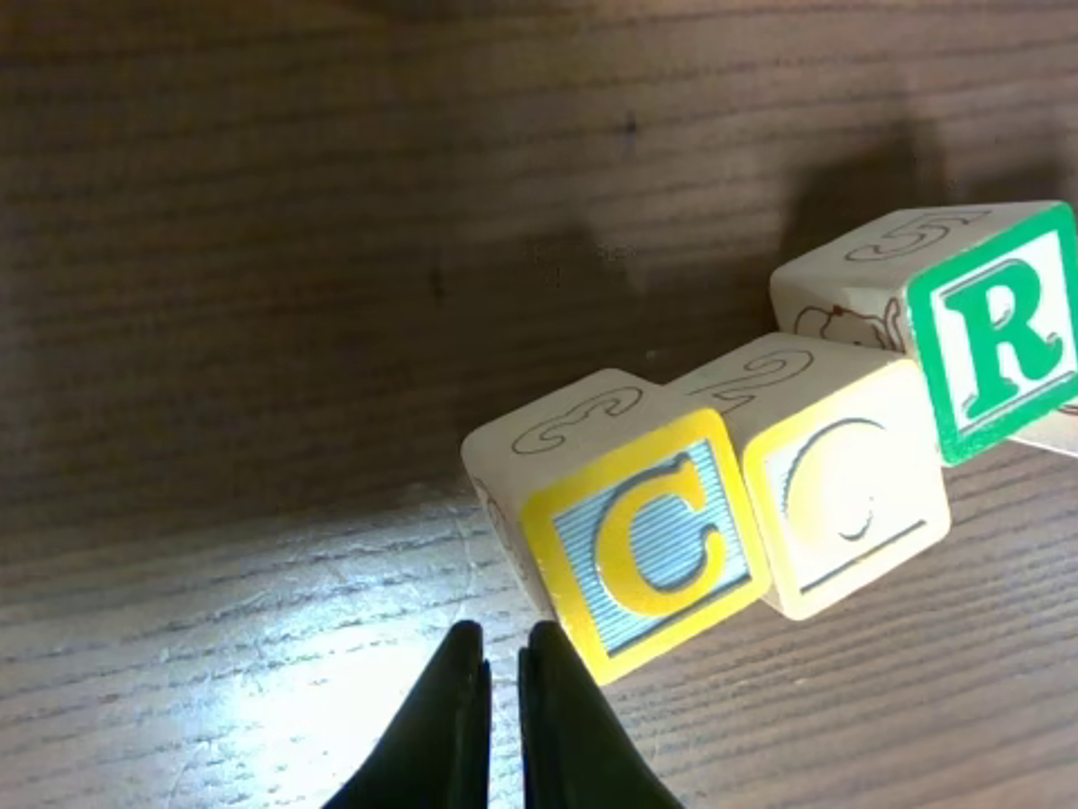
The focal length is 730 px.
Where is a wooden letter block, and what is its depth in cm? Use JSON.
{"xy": [944, 284], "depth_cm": 9.7}
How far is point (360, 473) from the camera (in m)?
0.11
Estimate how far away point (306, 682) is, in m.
0.12
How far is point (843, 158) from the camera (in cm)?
12.4
